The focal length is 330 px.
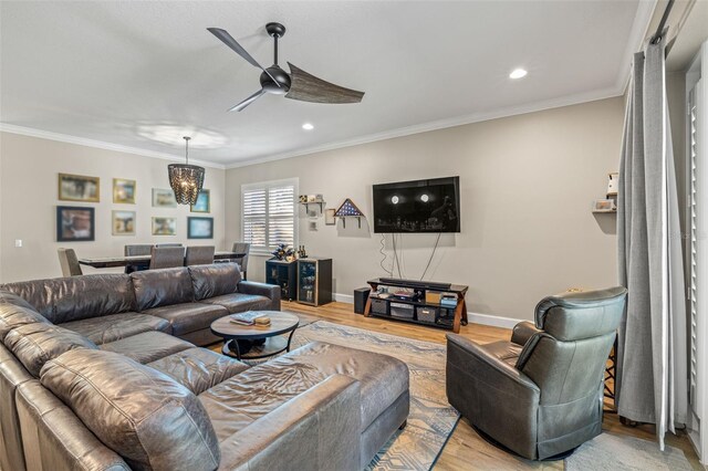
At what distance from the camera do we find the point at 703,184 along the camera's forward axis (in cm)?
187

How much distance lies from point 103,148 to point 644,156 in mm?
7416

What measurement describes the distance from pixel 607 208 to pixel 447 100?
2183 mm

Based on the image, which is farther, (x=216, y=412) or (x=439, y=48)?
(x=439, y=48)

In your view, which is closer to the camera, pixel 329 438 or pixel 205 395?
pixel 329 438

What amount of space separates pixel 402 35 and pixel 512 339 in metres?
2.62

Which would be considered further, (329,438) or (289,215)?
(289,215)

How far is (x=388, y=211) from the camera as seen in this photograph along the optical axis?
16.6 ft

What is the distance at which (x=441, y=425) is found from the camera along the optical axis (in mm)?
2184

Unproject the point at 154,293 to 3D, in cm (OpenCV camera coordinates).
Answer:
(-218, 63, 355)

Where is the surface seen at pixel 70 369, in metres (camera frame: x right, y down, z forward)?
(-0.94, 0.45, 1.08)

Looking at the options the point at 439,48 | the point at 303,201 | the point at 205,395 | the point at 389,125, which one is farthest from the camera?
the point at 303,201

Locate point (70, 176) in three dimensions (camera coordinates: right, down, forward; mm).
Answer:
(-4729, -986, 5426)

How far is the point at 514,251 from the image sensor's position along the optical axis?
4.23 metres

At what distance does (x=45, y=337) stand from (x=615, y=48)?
440cm

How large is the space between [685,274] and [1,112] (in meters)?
7.50

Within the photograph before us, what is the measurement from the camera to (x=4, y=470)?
5.38ft

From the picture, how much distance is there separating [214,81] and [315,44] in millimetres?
1352

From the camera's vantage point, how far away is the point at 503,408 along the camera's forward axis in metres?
1.87

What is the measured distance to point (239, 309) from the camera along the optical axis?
3.78 metres

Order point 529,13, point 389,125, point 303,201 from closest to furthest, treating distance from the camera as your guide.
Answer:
point 529,13, point 389,125, point 303,201

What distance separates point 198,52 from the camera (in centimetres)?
290

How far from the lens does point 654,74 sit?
2006mm
